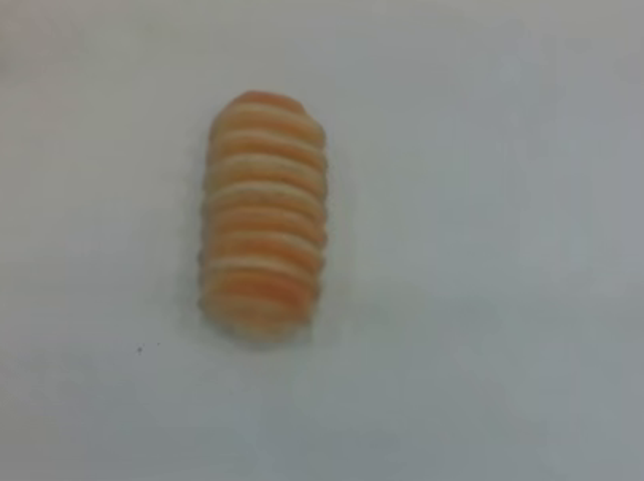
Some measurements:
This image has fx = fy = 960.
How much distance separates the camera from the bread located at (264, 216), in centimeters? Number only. 46.8
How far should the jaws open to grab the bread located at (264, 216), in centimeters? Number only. 6.3
